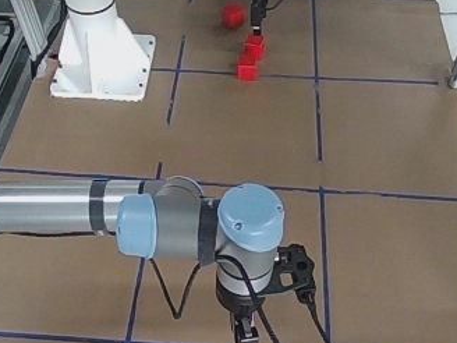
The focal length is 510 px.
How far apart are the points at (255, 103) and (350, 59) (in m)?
0.341
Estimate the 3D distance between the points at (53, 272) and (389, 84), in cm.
102.2
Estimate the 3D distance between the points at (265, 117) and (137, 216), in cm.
84.7
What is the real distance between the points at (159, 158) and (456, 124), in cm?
78.5
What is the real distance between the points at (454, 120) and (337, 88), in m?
0.321
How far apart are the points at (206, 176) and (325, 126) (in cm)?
35.1
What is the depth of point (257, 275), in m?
0.640
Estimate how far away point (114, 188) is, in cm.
72.3
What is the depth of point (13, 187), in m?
0.728
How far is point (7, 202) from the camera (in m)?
0.717
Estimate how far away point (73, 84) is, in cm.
142.6
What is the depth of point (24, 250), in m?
1.148
